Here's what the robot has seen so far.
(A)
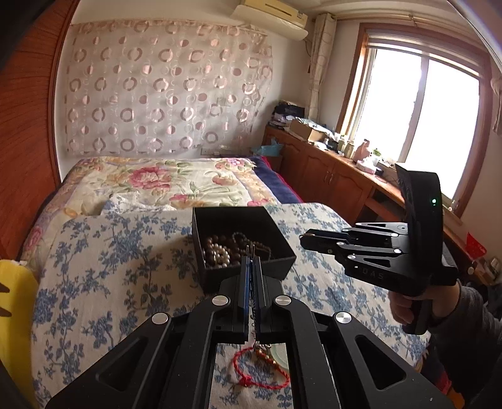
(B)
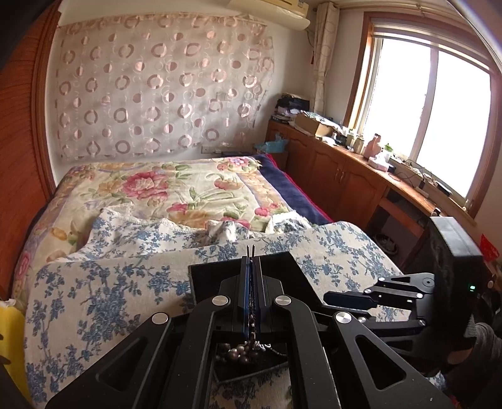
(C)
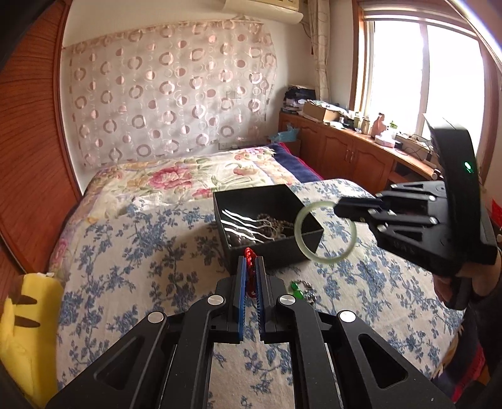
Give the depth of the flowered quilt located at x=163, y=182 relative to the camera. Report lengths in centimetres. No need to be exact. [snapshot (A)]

It's roughly 102 cm from the lens.

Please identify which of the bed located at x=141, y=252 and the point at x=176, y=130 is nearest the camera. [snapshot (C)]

It looks like the bed located at x=141, y=252 is nearer.

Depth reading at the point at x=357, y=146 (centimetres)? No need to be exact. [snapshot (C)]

Approximately 129 cm.

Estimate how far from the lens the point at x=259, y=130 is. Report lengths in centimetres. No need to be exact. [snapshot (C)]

About 212 cm from the camera.

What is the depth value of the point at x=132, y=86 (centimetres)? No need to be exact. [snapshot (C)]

Roughly 131 cm from the viewpoint.

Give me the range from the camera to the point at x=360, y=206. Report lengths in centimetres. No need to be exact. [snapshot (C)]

Approximately 17 cm.

